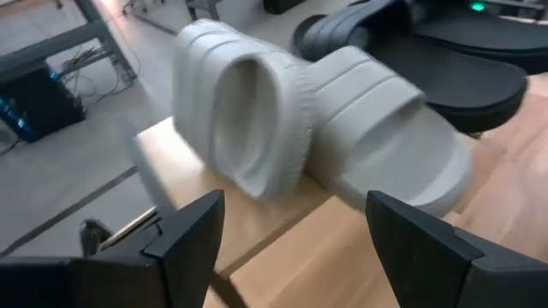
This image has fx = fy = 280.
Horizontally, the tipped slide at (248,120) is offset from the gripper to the left.
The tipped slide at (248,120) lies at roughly 18.5 cm from the camera.
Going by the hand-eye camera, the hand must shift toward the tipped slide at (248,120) up.
